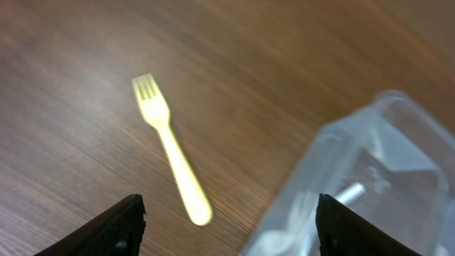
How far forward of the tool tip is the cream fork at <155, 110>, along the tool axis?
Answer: 16.5 centimetres
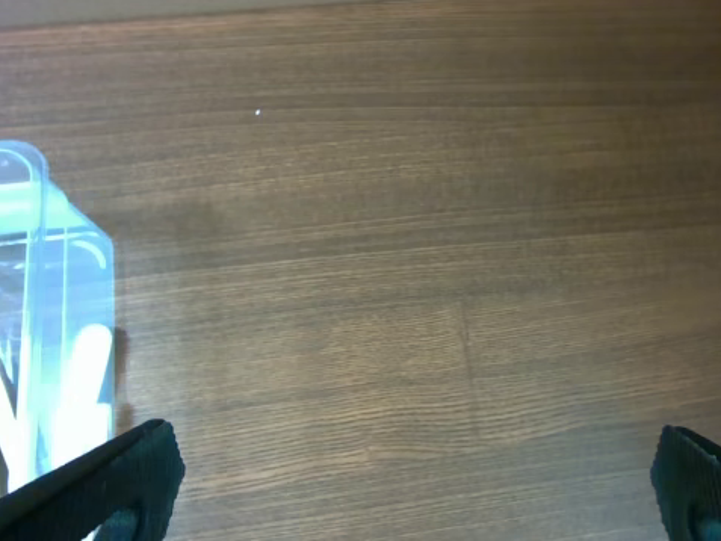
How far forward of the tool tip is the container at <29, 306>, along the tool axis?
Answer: 13.5 centimetres
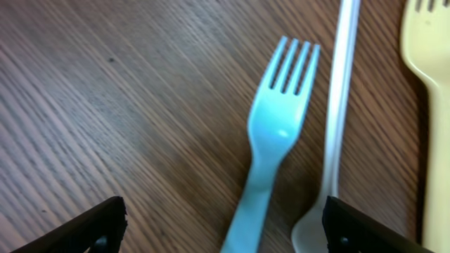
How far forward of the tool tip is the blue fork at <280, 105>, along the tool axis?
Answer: 3.6 centimetres
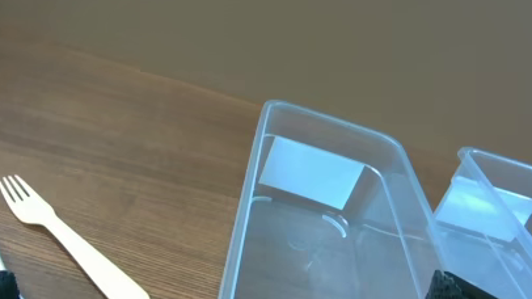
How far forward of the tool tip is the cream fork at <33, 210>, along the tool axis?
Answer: 20.2 centimetres
